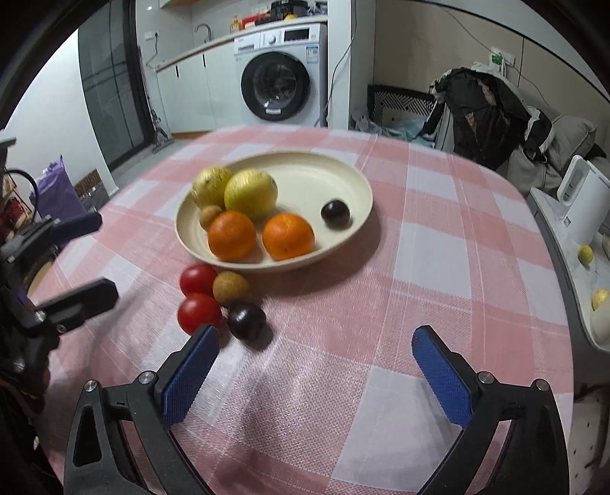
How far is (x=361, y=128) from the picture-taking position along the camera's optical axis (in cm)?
118.1

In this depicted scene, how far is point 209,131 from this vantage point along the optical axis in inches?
65.21

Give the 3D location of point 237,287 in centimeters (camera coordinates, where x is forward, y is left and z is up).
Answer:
(15.0, 5.3, -1.6)

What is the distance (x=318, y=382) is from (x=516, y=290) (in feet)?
0.665

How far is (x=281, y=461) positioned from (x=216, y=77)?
2013 mm

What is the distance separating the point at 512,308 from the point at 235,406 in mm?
235

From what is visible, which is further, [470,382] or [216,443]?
[216,443]

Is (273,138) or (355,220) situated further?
(273,138)

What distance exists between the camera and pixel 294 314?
0.163 m

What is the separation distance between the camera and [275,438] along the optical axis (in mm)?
107

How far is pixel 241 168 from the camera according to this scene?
0.272 metres

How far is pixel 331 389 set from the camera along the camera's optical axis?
12.8 centimetres

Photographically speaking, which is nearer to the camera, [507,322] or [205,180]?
[507,322]

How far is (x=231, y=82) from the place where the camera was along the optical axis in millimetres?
1217

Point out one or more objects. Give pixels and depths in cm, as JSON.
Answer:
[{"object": "dark plum", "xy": [247, 321], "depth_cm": 13.8}]

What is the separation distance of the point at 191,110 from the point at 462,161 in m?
2.171

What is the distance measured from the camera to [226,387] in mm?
127

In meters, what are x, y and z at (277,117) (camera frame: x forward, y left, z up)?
(1.183, 0.231, 0.875)
